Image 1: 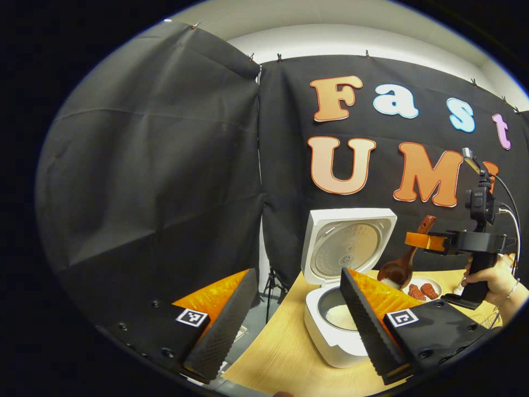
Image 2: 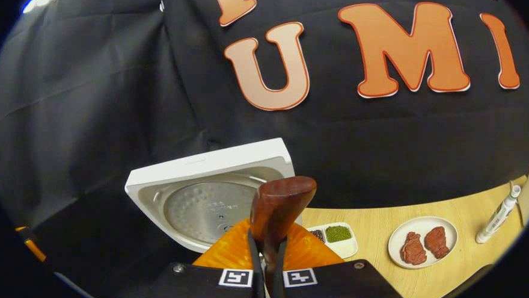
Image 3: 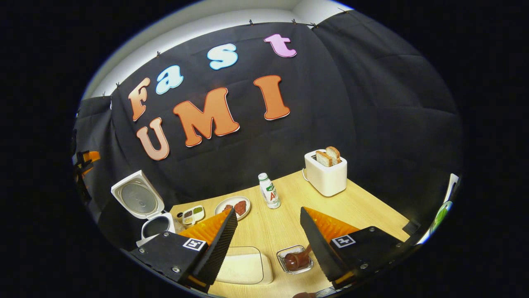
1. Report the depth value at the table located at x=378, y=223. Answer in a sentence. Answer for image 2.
From where the picture was taken, the table located at x=378, y=223 is about 0.467 meters away.
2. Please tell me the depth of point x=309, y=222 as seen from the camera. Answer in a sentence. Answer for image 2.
The range from the camera to point x=309, y=222 is 0.585 meters.
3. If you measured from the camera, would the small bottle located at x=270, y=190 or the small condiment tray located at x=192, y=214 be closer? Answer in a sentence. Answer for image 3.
From the camera's viewpoint, the closer of the small bottle located at x=270, y=190 and the small condiment tray located at x=192, y=214 is the small bottle.
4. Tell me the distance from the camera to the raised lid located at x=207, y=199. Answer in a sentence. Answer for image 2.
The camera is separated from the raised lid located at x=207, y=199 by 0.265 meters.
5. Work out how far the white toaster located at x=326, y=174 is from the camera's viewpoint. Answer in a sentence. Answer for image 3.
The white toaster located at x=326, y=174 appears at a camera distance of 0.443 meters.
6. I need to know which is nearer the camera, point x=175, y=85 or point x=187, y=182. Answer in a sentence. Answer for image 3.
Comparing point x=175, y=85 and point x=187, y=182, the smaller distance from the camera belongs to point x=175, y=85.
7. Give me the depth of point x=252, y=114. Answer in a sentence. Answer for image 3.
The camera is separated from point x=252, y=114 by 0.742 meters.
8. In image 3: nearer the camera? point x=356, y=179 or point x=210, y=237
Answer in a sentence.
Depth-wise, of point x=356, y=179 and point x=210, y=237, the nearer is point x=210, y=237.
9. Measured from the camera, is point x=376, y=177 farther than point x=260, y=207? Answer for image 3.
yes
